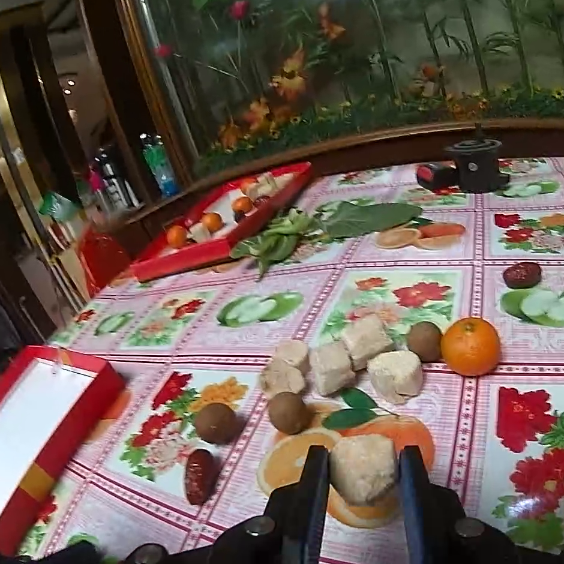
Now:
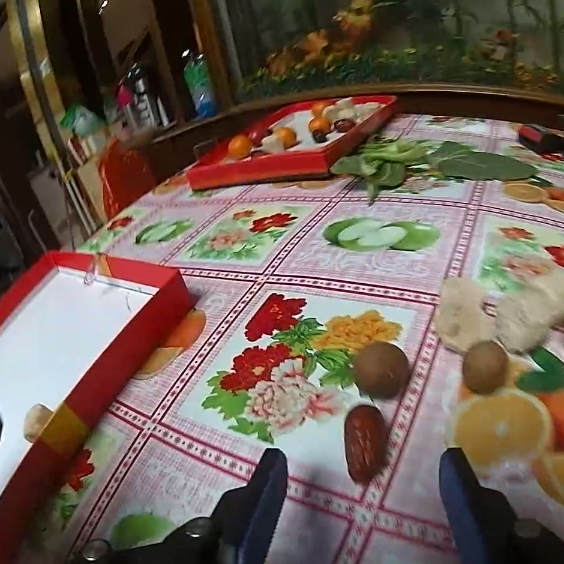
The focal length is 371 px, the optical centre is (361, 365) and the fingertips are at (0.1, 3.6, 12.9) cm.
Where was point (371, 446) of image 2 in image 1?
[199, 480]
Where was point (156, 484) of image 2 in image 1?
[90, 514]
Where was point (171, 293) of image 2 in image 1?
[103, 379]
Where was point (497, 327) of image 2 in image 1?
[312, 377]
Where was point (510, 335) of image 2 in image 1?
[318, 383]
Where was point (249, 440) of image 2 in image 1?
[141, 480]
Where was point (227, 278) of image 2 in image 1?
[148, 362]
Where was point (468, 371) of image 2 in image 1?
[272, 418]
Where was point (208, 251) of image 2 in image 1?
[140, 339]
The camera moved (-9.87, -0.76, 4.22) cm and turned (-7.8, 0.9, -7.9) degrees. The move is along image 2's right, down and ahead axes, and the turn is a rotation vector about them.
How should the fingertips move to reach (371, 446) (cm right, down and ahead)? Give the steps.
In image 1: (199, 480)
Lens distortion: too large to triangulate
Depth ≈ 13.8 cm
Right of the camera = (x - centre x) · depth / focal length = (371 - 361) · 13.8 / 371 = 0.4 cm
Down from the camera = (y - centre y) · depth / focal length = (446 - 365) · 13.8 / 371 = 3.0 cm
From the fingertips = (right, down, depth) - fingertips = (0.4, 3.0, 13.8) - (0.1, 3.6, 12.9) = (0.3, -0.6, 0.9) cm
Between the fingers? maybe
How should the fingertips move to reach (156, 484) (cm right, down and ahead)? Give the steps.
In image 1: (90, 514)
Lens distortion: too large to triangulate
Depth ≈ 14.8 cm
Right of the camera ≈ -9.6 cm
Down from the camera ≈ 5.6 cm
From the fingertips = (right, down, depth) - fingertips = (-9.6, 5.6, 14.8) - (0.1, 3.6, 12.9) = (-9.7, 2.0, 1.9) cm
Between the fingers? no
